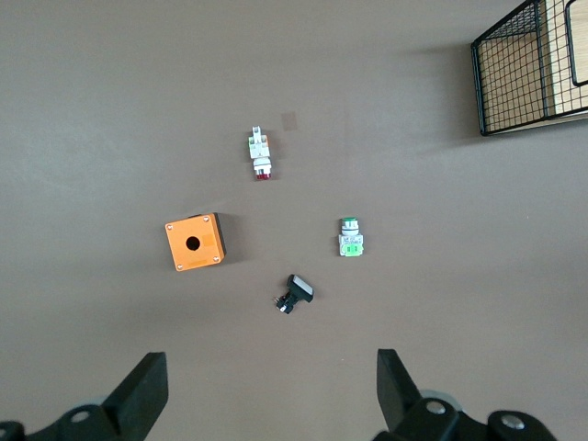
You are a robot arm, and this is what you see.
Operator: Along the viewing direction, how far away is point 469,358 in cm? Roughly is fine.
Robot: 66 cm
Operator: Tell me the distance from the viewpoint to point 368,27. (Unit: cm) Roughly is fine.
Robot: 59 cm
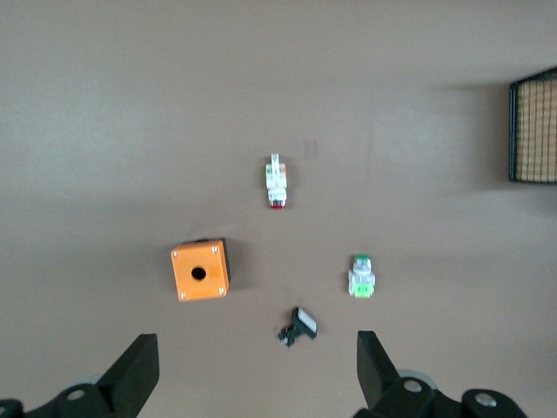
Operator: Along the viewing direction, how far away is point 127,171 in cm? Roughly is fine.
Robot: 53 cm
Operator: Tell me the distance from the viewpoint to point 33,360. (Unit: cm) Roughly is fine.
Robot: 57 cm
